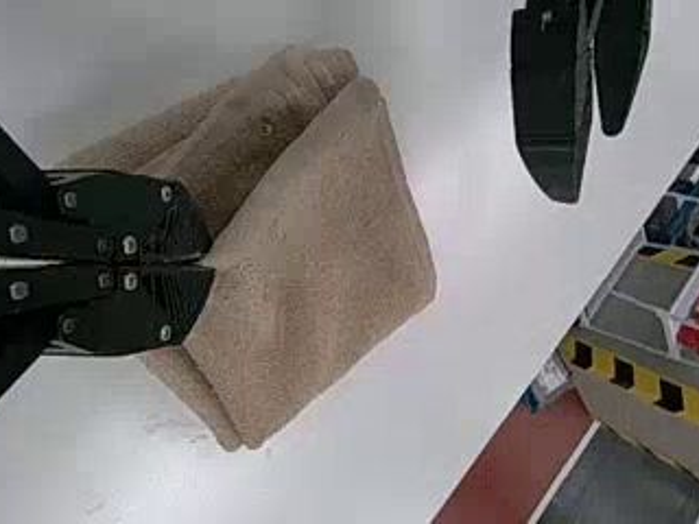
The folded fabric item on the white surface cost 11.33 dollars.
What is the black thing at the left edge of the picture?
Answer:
A robotic gripper
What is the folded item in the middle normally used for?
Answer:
Drying or wiping things
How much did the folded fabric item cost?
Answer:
11.33 dollars
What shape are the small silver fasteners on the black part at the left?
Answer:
Round
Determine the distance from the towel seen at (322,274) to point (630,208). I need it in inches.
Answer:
approximately 18.0 inches
